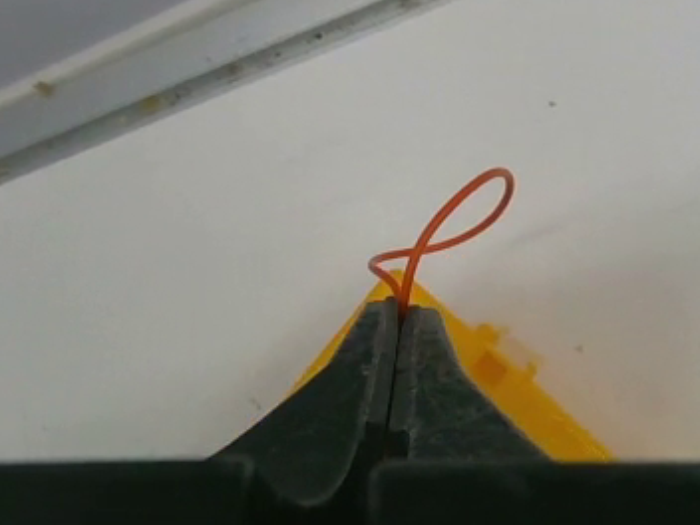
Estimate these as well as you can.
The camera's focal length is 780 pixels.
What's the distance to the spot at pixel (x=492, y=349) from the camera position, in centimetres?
25.1 centimetres
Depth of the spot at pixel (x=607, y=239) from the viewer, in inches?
9.9 inches
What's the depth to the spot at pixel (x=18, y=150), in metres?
0.350 metres
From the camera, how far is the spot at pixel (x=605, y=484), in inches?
1.3 inches
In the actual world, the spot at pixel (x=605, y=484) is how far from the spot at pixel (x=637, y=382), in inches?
9.0 inches
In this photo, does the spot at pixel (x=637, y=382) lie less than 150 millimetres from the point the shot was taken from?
no
